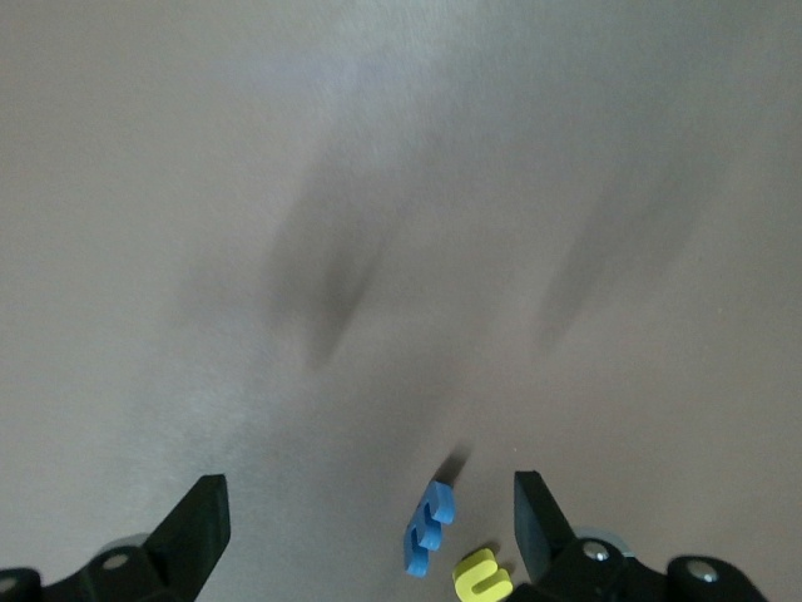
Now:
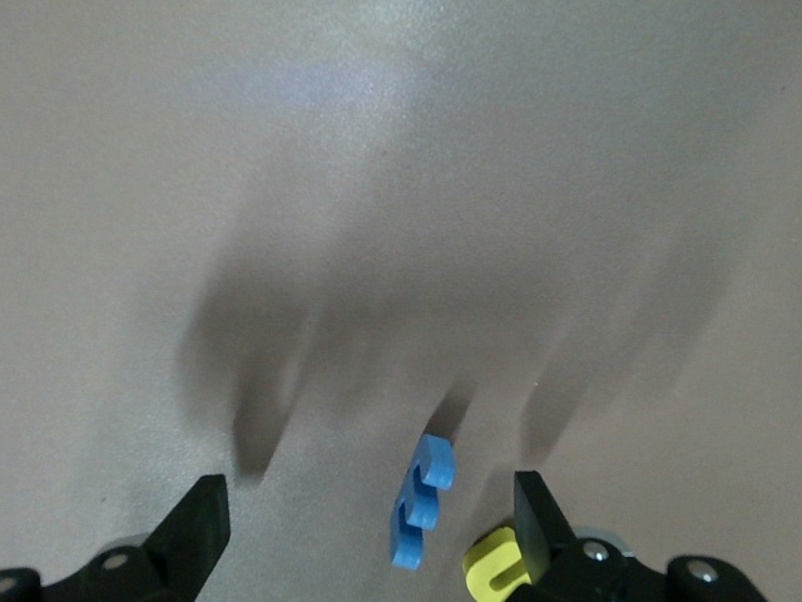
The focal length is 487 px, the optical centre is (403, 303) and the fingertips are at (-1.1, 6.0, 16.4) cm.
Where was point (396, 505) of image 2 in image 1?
[408, 529]
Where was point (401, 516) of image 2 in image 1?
[413, 538]
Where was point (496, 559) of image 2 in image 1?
[478, 572]
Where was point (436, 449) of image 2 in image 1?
[442, 493]
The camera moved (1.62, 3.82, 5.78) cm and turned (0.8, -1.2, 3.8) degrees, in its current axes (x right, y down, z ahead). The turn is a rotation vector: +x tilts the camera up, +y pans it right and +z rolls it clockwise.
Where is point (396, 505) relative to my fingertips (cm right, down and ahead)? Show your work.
Same point in image 1: (408, 529)
Lens distortion: small
With the camera's turn undone = (408, 529) rotated by (-0.8, 1.2, -3.8) degrees = (434, 536)
Disparity in x = 434 - 396 = 38 px
Pixels from centre = 434 - 403 = 31 px
Depth = (focal length * move right - pixels from centre * move ahead) / disparity = (487 * 1.62 - 31 * 5.78) / 38 = (788.94 - 179.18) / 38 = 609.76 / 38 = 16.0 cm
Right of the camera = (x - centre x) * depth / focal length = (396 - 403) * 16.0 / 487 = -0.2 cm
Down from the camera = (y - centre y) * depth / focal length = (505 - 303) * 16.0 / 487 = 6.6 cm
Offset = (right, down, depth) - fingertips = (-0.2, 6.6, 16.0) - (-1.1, 6.0, 16.4) = (0.9, 0.6, -0.4) cm
Between the fingers? yes
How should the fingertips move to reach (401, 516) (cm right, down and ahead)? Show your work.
Same point in image 1: (413, 538)
Lens distortion: small
With the camera's turn undone = (413, 538) rotated by (-0.8, 1.2, -3.8) degrees = (439, 545)
Disparity in x = 439 - 401 = 38 px
Pixels from centre = 439 - 403 = 36 px
Depth = (focal length * move right - pixels from centre * move ahead) / disparity = (487 * 1.62 - 36 * 5.78) / 38 = (788.94 - 208.08) / 38 = 580.86 / 38 = 15.3 cm
Right of the camera = (x - centre x) * depth / focal length = (401 - 403) * 15.3 / 487 = -0.1 cm
Down from the camera = (y - centre y) * depth / focal length = (516 - 303) * 15.3 / 487 = 6.7 cm
Offset = (right, down, depth) - fingertips = (-0.1, 6.7, 15.3) - (-1.1, 6.0, 16.4) = (1.0, 0.7, -1.1) cm
Between the fingers? yes
